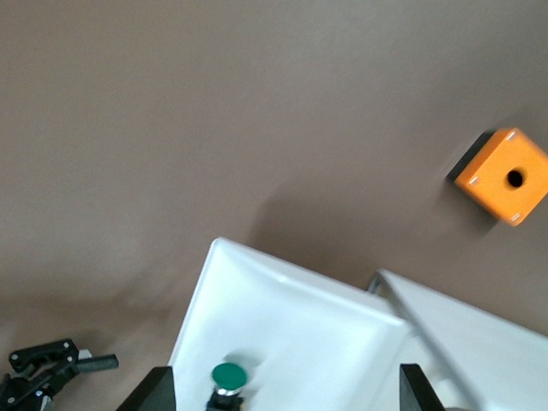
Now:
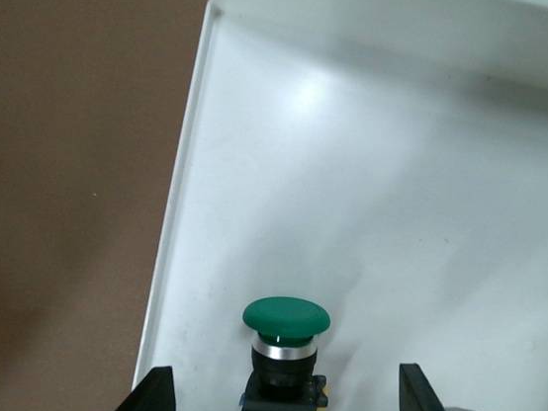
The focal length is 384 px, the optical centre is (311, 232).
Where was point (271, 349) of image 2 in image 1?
[221, 390]
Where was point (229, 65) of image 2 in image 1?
[221, 258]
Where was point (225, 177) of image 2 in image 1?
[212, 307]
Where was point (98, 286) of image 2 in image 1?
[136, 323]
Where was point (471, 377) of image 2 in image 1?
[311, 406]
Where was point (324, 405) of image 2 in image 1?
out of view
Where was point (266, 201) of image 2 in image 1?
[229, 320]
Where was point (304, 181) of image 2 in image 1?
[247, 314]
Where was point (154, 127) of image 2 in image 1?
[178, 248]
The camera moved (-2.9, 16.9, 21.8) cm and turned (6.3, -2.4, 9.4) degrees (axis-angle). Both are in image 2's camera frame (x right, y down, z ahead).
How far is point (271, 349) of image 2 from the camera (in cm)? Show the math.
Same point in image 1: (221, 390)
Lens distortion: small
Without the rotation = (221, 390) rotated by (-6.3, 2.4, -9.4) degrees = (265, 452)
Parallax in y = 452 - 349 = 103 px
Pixels from centre = 452 - 232 = 220 px
Depth = (focal length * move down - pixels from centre * move ahead) / parallax = (384 * 16.9 - 220 * 21.8) / 103 = (6489.6 - 4796) / 103 = 1693.6 / 103 = 16.4 cm
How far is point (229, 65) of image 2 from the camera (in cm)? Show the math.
Same point in image 1: (221, 258)
Lens distortion: small
Without the rotation = (221, 258) rotated by (-6.3, 2.4, -9.4) degrees = (245, 314)
Parallax in y = 314 - 65 = 249 px
Pixels from centre = 314 - 232 = 82 px
Depth = (focal length * move down - pixels from centre * move ahead) / parallax = (384 * 16.9 - 82 * 21.8) / 249 = (6489.6 - 1787.6) / 249 = 4702 / 249 = 18.9 cm
